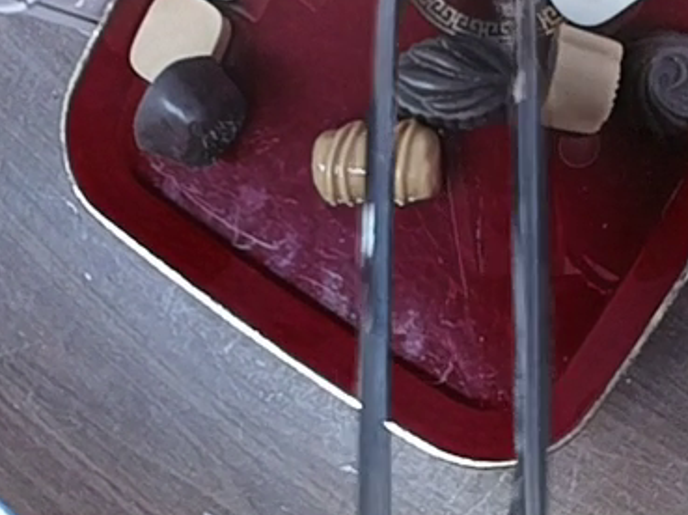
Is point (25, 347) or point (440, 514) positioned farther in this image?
point (25, 347)

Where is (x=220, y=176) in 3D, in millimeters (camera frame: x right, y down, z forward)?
(-35, -23, 178)

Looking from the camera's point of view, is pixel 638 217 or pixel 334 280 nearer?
pixel 638 217

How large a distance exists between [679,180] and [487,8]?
0.07 m

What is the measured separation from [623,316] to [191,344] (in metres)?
0.12

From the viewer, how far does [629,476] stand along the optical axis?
15.9 centimetres

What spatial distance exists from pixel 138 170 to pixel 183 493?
4.16 inches

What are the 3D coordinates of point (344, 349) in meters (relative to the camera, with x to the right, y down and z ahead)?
(0.000, 0.025, 0.169)

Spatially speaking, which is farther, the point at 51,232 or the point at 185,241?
the point at 51,232

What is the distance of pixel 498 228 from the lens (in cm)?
15.9

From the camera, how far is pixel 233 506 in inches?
7.69

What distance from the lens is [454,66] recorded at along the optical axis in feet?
0.46

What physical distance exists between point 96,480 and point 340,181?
146mm

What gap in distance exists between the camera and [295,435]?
0.607 feet

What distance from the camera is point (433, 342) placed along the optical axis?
6.59 inches

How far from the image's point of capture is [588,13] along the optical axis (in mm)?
129

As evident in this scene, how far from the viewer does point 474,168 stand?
158 millimetres
